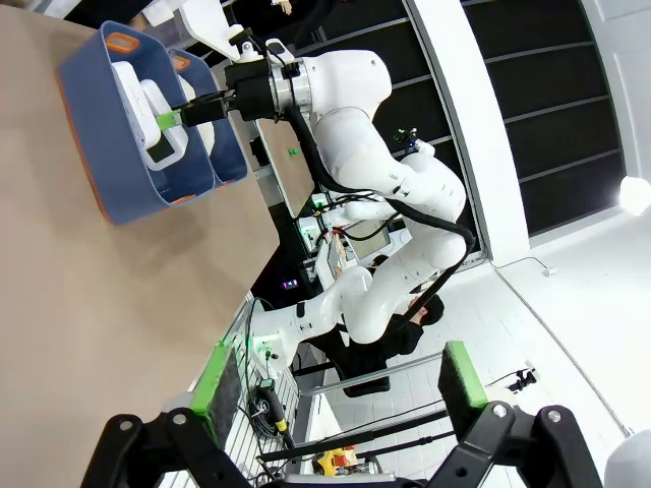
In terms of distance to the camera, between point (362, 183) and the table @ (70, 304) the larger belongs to point (362, 183).
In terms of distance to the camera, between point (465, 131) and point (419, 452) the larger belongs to point (465, 131).
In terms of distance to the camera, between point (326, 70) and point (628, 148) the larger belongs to point (628, 148).
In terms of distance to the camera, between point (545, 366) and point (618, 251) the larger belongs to point (618, 251).
